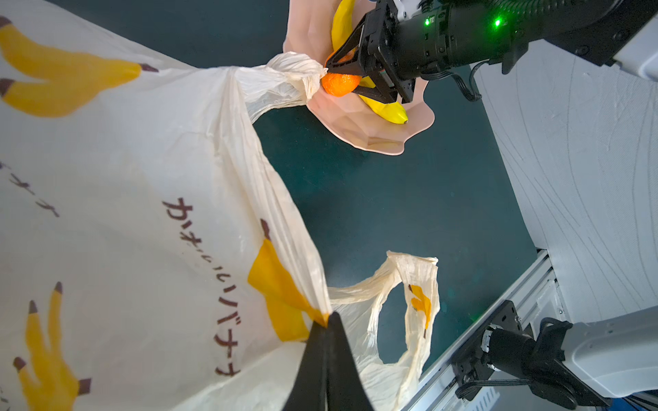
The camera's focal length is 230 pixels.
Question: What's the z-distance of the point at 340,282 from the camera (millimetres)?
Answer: 314 mm

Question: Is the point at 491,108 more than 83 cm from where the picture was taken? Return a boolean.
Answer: False

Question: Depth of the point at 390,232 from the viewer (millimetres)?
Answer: 365 mm

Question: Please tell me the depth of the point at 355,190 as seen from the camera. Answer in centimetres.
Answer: 34.8 cm

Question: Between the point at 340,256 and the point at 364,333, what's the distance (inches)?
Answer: 5.9 in

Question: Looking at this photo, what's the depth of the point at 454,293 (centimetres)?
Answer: 40.8 cm

